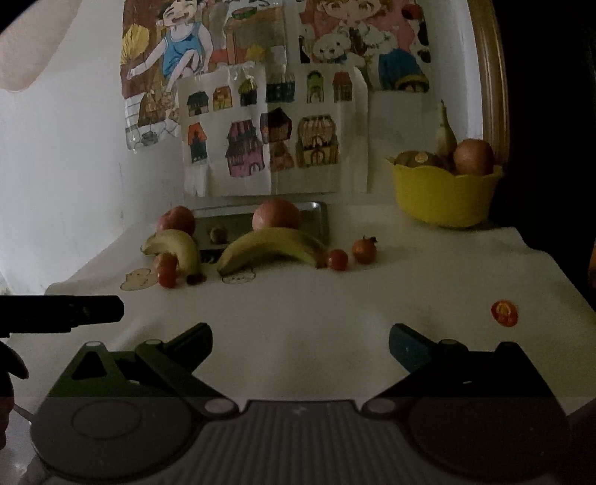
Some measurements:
Range to the spot at pixel (254, 361)? No need to be exact. -> approximately 8 inches
Range to the spot at pixel (74, 186)? No need to be exact. -> approximately 21 inches
Range to the spot at pixel (333, 75)? No need to be exact. -> approximately 17 inches
Range to the spot at pixel (281, 109)? No need to be exact. -> approximately 19 inches
Range to the spot at pixel (216, 175)? No need to be exact. -> approximately 21 inches
Range to the spot at pixel (477, 105)? No need to be exact. -> approximately 16 inches
Report the depth value at the spot at pixel (495, 346). No need to be exact. -> approximately 7 inches
